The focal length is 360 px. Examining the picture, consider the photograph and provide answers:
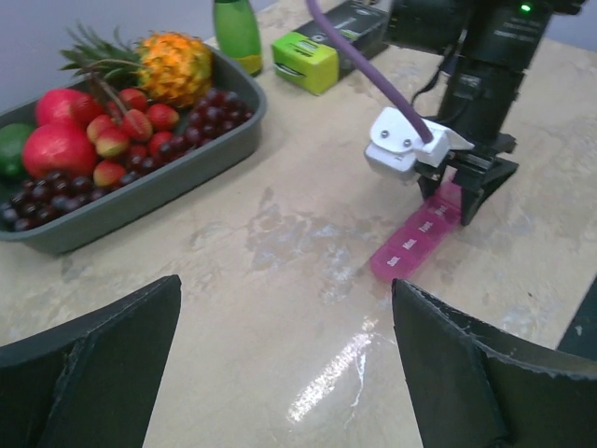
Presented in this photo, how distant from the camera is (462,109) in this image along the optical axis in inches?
11.79

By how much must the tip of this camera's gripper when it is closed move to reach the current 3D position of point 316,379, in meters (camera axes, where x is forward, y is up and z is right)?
(0.172, -0.110, 0.019)

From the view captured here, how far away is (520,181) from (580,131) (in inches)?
5.28

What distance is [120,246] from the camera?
0.419 m

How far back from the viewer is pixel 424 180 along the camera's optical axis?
0.377m

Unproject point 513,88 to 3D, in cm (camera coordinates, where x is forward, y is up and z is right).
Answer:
(28.7, 11.1, 16.7)

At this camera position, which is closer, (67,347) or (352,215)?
(67,347)

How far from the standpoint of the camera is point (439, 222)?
37.7 cm

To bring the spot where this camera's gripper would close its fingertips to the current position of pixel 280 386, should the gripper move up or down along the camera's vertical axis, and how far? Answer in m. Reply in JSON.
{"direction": "down", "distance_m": 0.116}

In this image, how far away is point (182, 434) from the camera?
30.2 cm

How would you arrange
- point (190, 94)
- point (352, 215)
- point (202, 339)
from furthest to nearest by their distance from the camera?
point (190, 94) > point (352, 215) > point (202, 339)

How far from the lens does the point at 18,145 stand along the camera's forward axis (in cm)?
45.5

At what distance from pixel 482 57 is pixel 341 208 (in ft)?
0.680

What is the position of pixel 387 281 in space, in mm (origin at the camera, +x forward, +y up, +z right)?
(361, -54, 83)

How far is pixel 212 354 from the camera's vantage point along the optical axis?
339 mm

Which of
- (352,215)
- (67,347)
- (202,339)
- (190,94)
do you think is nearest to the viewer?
(67,347)

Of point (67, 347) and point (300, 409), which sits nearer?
point (67, 347)

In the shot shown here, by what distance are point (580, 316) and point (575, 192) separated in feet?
0.516

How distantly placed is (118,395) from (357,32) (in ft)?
1.933

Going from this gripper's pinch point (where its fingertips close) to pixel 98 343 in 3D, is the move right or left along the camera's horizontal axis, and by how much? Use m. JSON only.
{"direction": "left", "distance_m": 0.043}

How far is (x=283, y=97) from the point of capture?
0.559 m

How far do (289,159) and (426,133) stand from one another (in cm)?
25.8

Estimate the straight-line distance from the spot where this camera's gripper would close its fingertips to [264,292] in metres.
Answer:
0.231

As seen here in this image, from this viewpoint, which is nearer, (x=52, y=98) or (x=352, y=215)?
(x=352, y=215)

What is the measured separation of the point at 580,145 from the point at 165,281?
0.532 metres

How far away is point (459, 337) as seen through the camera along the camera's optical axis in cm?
8.6

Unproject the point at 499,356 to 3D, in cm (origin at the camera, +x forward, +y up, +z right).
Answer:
(7.3, -2.6, 4.0)
